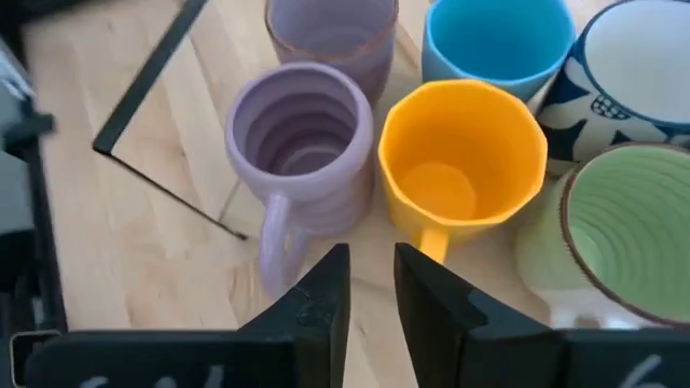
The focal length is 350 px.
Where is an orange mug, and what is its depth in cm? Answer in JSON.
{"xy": [463, 162], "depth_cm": 26.7}
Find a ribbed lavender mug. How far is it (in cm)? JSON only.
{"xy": [302, 146], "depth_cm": 26.3}
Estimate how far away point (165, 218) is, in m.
0.346
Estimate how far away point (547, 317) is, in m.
0.263
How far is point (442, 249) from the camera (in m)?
0.197
